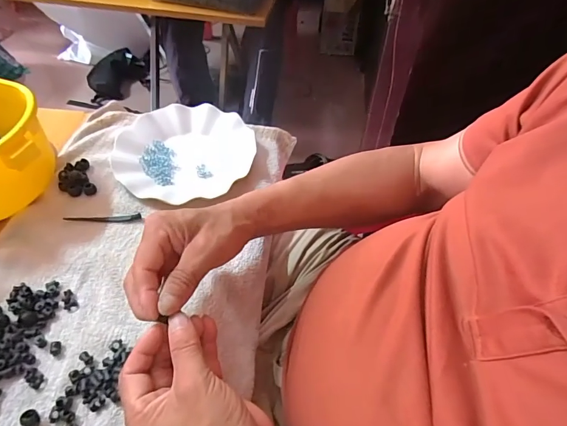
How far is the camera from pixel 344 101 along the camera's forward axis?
1497 millimetres

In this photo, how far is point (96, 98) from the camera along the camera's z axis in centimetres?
146.4

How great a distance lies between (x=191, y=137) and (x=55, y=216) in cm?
19.9

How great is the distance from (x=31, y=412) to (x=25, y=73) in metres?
1.640

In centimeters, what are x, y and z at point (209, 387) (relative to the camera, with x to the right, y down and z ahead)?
(-5.1, 12.0, 26.6)

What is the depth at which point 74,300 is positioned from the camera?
396mm

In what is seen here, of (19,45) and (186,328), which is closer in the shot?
(186,328)

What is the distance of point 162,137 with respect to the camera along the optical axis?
54.4cm

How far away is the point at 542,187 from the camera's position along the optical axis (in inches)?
9.50

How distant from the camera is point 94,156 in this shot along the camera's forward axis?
1.727 feet

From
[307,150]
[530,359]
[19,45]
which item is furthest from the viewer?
[19,45]

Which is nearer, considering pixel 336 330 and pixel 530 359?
pixel 530 359

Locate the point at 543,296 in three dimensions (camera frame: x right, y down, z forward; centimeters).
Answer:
(13.7, 4.4, 20.5)

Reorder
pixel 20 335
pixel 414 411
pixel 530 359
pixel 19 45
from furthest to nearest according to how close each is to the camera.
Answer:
pixel 19 45
pixel 20 335
pixel 414 411
pixel 530 359

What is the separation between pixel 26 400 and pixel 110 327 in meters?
0.086

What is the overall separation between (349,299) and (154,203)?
0.266m

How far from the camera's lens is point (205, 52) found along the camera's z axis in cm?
183.2

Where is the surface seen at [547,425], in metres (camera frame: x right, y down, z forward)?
(0.128, 0.103, 0.188)

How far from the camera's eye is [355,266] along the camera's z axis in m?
0.333

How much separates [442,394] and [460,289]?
0.071 meters

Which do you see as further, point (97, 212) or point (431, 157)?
point (97, 212)

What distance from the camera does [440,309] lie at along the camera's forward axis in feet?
0.839

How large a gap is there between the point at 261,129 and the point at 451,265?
0.369 m
